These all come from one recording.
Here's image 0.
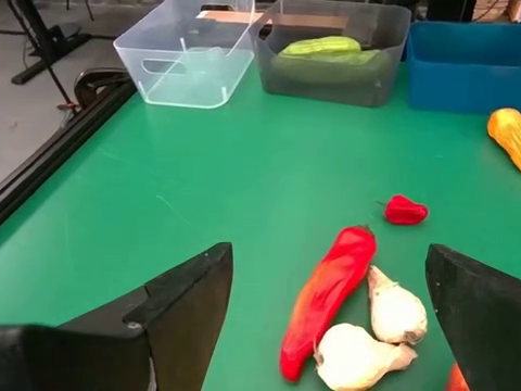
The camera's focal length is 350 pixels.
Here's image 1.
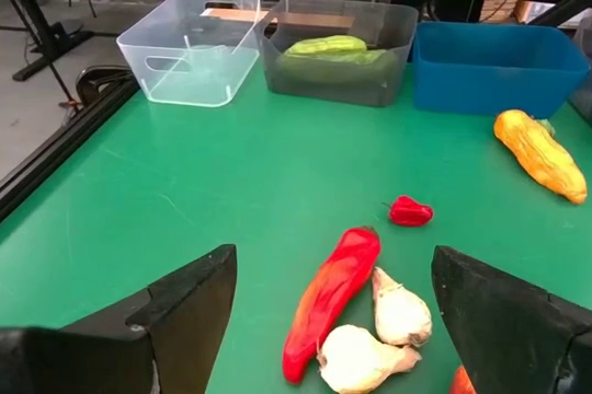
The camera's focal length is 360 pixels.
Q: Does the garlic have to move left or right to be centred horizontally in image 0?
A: left
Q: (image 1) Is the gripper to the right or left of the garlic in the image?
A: left
